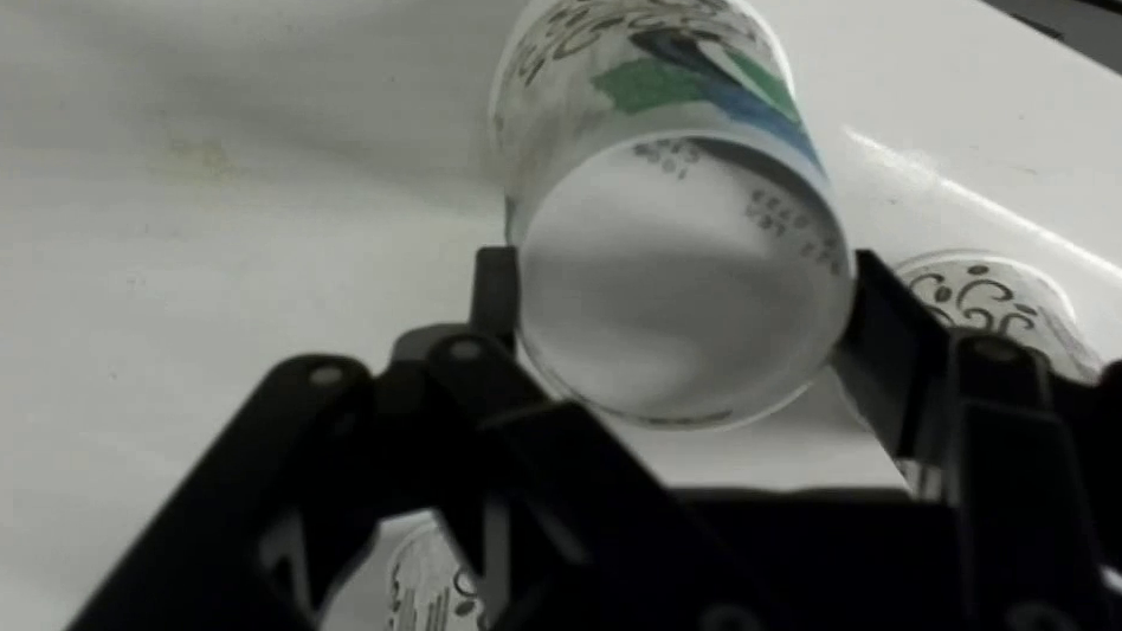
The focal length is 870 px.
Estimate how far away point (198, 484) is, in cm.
9.6
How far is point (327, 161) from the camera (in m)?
0.321
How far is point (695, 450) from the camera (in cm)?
36.1
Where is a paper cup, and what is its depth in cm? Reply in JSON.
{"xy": [671, 218], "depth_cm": 16.2}
